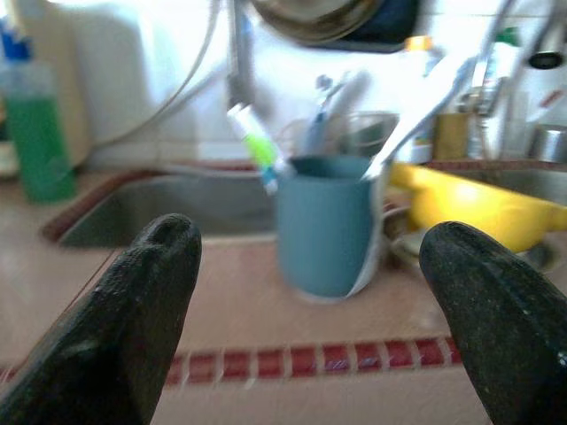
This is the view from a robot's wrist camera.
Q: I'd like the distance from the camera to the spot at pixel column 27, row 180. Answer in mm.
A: Around 451 mm.
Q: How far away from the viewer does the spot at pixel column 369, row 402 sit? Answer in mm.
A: Around 220 mm.
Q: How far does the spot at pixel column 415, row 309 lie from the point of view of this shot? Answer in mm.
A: Around 255 mm.
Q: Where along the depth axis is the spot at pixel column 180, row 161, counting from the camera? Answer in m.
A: Around 0.70 m.
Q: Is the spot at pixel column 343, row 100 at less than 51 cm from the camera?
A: No.
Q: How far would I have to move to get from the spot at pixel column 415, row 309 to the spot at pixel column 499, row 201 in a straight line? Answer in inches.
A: Around 4 in.
